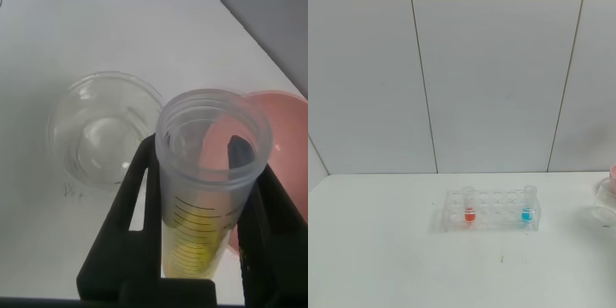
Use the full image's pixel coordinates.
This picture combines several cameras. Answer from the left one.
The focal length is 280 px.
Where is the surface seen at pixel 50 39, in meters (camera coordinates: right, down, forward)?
(-0.101, -0.112, 0.280)

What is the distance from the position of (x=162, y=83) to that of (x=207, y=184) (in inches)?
8.91

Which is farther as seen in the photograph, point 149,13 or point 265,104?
point 149,13

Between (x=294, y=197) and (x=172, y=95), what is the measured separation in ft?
0.546

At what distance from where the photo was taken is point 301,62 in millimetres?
292

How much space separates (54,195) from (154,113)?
0.414 feet

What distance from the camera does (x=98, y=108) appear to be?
0.281m

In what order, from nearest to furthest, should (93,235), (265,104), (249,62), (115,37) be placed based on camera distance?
(265,104) → (93,235) → (115,37) → (249,62)

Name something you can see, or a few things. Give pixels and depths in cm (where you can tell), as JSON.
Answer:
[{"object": "beaker", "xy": [103, 128]}, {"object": "tube", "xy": [206, 197], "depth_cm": 8.9}]

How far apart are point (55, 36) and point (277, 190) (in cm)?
27.0

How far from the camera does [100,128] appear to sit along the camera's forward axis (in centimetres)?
27.7

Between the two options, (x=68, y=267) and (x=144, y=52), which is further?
(x=144, y=52)

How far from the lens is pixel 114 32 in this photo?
29.2 centimetres

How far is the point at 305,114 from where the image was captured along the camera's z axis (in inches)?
9.86

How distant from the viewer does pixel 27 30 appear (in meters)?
0.278

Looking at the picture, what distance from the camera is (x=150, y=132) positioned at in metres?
0.285

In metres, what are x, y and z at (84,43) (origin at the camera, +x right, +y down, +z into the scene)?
(-0.069, -0.111, 0.286)

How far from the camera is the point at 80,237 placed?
10.47 inches
